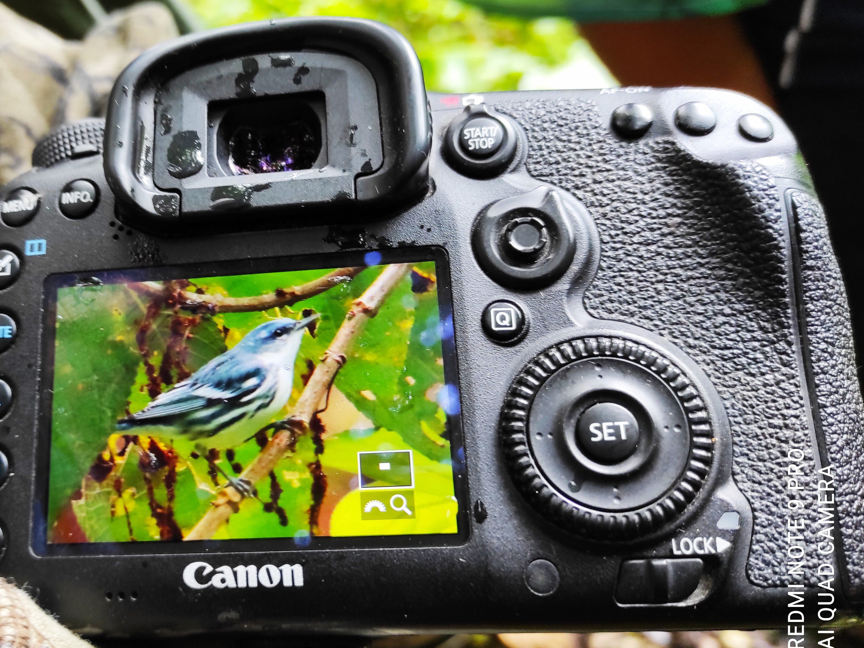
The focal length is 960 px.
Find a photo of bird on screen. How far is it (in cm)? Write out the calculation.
Pixel: (248, 403)
Endpoints: (49, 421), (455, 386)
Size in pixels = √((455 - 49)² + (421 - 386)²) = 408 px
True size ≈ 6.6 cm
Distance = focal length · true size / size in pixels = 960 · 6.6 / 408 = 15.5 cm
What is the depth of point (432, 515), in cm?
15.0
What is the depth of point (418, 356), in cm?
15.4
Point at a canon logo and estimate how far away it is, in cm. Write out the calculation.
Pixel: (242, 575)
Endpoints: (181, 575), (304, 576)
Size in pixels = √((304 - 181)² + (576 - 575)²) = 123 px
True size ≈ 1.9 cm
Distance = focal length · true size / size in pixels = 960 · 1.9 / 123 = 14.8 cm
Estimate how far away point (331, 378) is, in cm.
15.5
